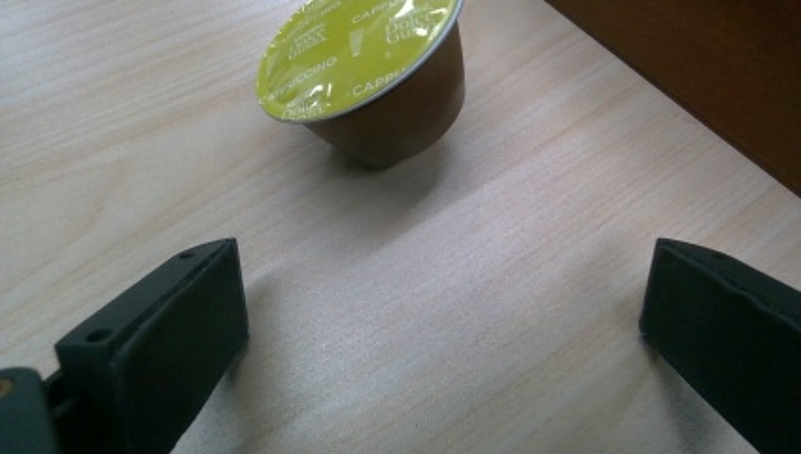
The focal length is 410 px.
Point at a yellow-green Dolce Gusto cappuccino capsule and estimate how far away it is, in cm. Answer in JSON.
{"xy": [363, 69], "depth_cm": 8.5}
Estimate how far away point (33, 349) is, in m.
0.10
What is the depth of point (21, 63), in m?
0.14
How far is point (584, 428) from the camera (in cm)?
9.1
